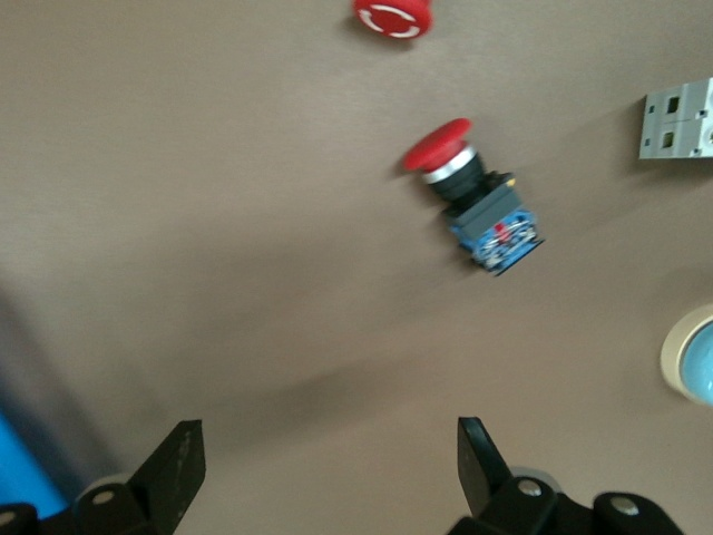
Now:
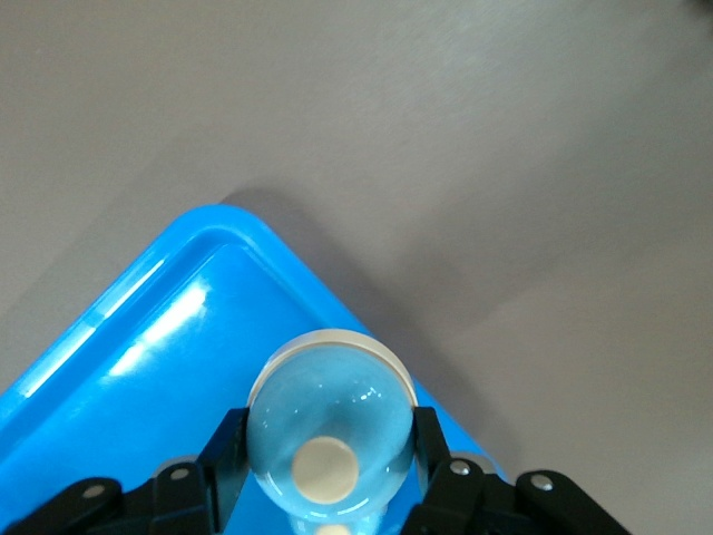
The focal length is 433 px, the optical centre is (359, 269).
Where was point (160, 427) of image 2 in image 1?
out of view
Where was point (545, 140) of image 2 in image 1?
[277, 304]
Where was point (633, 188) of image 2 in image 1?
[350, 372]
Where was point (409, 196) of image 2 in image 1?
[125, 315]
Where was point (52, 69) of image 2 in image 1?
out of view
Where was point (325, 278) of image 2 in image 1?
[12, 368]
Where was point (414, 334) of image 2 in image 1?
[100, 447]
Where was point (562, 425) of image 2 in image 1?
out of view
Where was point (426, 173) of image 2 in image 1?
[148, 298]
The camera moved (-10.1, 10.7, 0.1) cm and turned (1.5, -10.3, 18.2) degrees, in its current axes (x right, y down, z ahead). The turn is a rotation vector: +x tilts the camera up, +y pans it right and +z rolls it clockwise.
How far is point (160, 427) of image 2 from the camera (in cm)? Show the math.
Same point in image 1: out of view, so can't triangulate
Depth by eye ≈ 28.2 cm
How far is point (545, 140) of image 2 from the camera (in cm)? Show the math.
Same point in image 1: (277, 304)
Lens distortion: small
Without the rotation = (277, 304) rotated by (-1.5, 10.3, -18.2) degrees = (371, 326)
Shift in y = 326 - 140 = 186 px
Pixels from centre = 326 - 269 = 57 px
Depth = (focal length * move down - pixels from centre * move ahead) / shift = (433 * 10.7 - 57 * 0.1) / 186 = (4633.1 - 5.7) / 186 = 4627.4 / 186 = 24.9 cm
